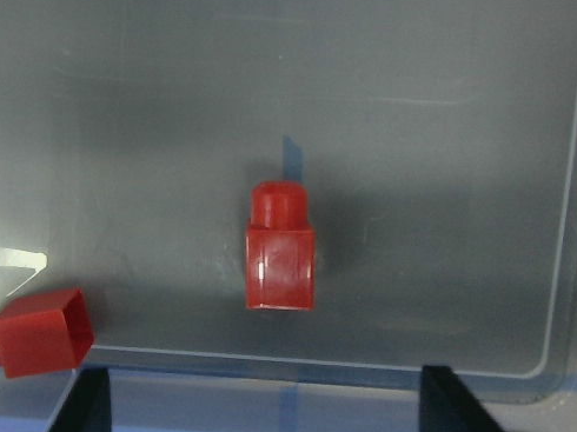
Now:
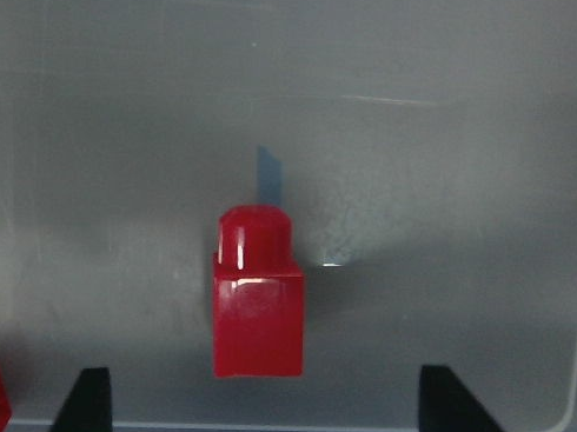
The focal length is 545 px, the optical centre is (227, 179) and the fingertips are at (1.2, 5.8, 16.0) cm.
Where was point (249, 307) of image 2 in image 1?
[273, 257]
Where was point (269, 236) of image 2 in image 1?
[289, 203]
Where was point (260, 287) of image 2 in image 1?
[282, 242]
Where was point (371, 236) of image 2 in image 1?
[373, 207]
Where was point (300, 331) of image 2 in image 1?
[312, 274]
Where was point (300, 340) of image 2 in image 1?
[312, 281]
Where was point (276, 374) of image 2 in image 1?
[293, 306]
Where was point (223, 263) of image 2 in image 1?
[254, 223]
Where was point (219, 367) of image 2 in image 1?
[250, 299]
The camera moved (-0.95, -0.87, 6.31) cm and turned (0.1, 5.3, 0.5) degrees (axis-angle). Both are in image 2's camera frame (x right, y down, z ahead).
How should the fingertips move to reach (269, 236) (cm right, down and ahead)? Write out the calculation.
Same point in image 1: (289, 203)
Lens distortion: small
Corrected for the turn = (289, 203) rotated by (-0.1, -5.3, -0.5) degrees = (239, 203)
Shift in y = 203 − 236 = -33 px
Pixels from centre = 203 − 179 = 24 px
Depth = (focal length × move down − pixels from centre × move ahead) / shift = (545 × (-0.87) − 24 × 6.31) / (-33) = (-474.15 − 151.44) / (-33) = -625.59 / (-33) = 19.0 cm
Right of the camera = (x − centre x) × depth / focal length = (269 − 227) × 19.0 / 545 = 1.5 cm
Down from the camera = (y − centre y) × depth / focal length = (236 − 179) × 19.0 / 545 = 2.0 cm
From the fingertips = (right, down, depth) − fingertips = (1.5, 2.0, 19.0) − (1.2, 5.8, 16.0) = (0.3, -3.8, 3.0) cm
Would closing now pinch that exact spot? no
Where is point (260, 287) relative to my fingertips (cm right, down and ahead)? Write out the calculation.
Same point in image 1: (282, 242)
Lens distortion: small
Corrected for the turn = (282, 242) rotated by (-0.1, -5.3, -0.5) degrees = (232, 242)
Shift in y = 242 − 287 = -45 px
Pixels from centre = 242 − 179 = 63 px
Depth = (focal length × move down − pixels from centre × move ahead) / shift = (545 × (-0.87) − 63 × 6.31) / (-45) = (-474.15 − 397.53) / (-45) = -871.68 / (-45) = 19.4 cm
Right of the camera = (x − centre x) × depth / focal length = (260 − 227) × 19.4 / 545 = 1.2 cm
Down from the camera = (y − centre y) × depth / focal length = (287 − 179) × 19.4 / 545 = 3.8 cm
From the fingertips = (right, down, depth) − fingertips = (1.2, 3.8, 19.4) − (1.2, 5.8, 16.0) = (0.0, -2.0, 3.4) cm
Would closing now pinch that exact spot? no
